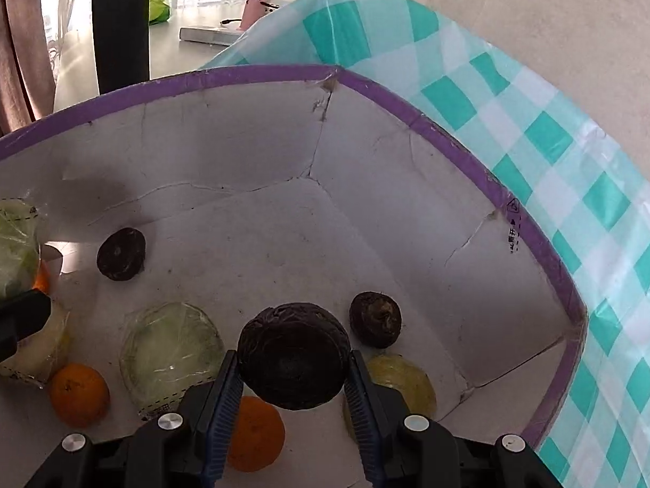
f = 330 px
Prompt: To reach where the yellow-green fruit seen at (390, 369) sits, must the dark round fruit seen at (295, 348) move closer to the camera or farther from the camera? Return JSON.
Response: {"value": "farther"}

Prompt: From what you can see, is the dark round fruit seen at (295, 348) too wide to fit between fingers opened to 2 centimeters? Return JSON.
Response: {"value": true}

